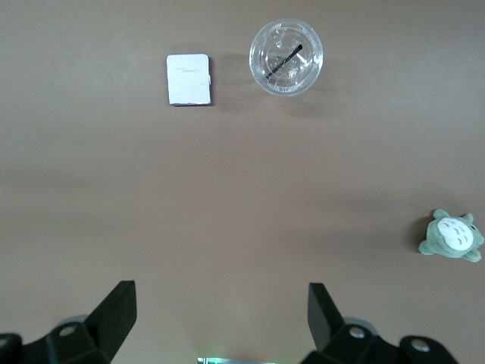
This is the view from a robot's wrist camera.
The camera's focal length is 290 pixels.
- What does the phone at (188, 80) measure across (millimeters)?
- 76 mm
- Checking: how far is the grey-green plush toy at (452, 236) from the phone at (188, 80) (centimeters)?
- 54.4 cm
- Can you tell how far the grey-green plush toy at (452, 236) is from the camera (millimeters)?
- 515 mm
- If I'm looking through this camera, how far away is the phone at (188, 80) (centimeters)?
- 51.7 cm
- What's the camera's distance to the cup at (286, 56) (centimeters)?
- 39.5 cm
